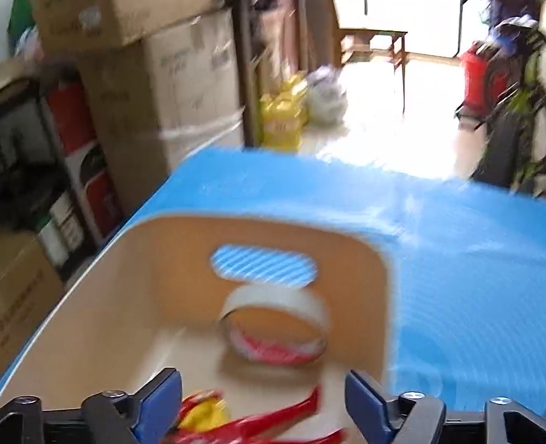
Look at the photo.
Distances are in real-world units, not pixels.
Pixel (156, 101) and pixel (37, 145) sit about 405 mm from each other.
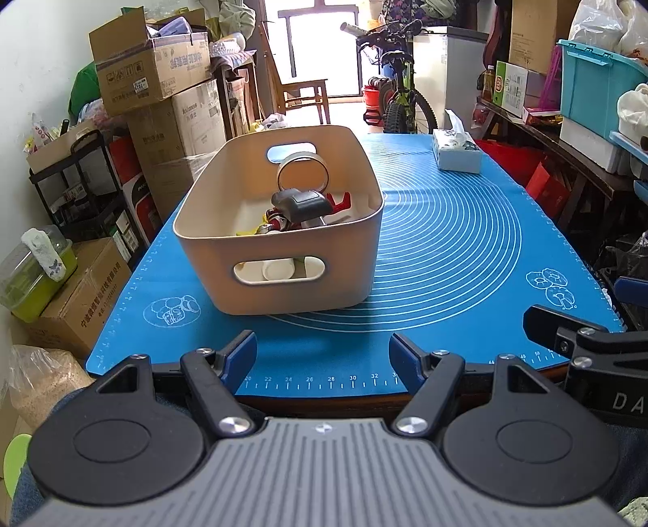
Pixel (420, 265) and pixel (495, 315) sit about 113 mm from each other.
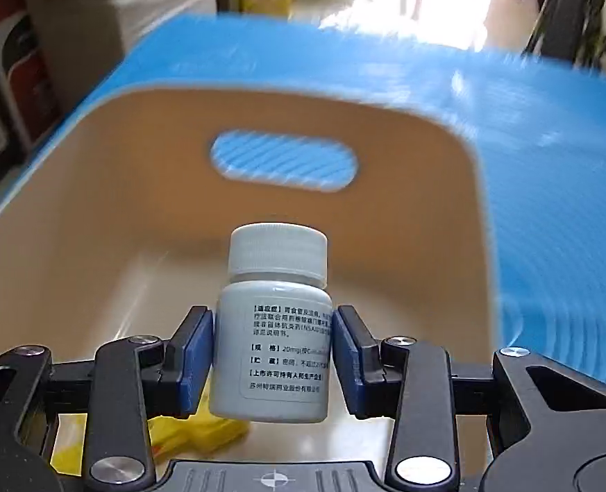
Pixel (582, 91) and pixel (550, 124) sit about 86 mm from each other.
